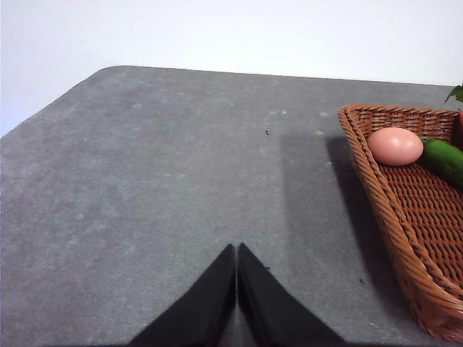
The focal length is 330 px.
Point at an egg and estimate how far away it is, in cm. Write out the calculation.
Pixel: (394, 146)
Opposite edges: (395, 127), (395, 165)
Span in the image = 165 - 127 = 38 px
Actual span ≈ 4.4 cm
Distance from the camera = focal length * actual span / span in the image = 330 * 4.4 / 38 = 38.2 cm
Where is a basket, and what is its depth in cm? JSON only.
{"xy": [417, 207], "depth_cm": 32.1}
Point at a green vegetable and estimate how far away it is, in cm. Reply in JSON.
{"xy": [443, 157], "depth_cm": 36.0}
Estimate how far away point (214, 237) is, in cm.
29.1
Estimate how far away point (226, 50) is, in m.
0.69
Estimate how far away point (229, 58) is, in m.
0.70
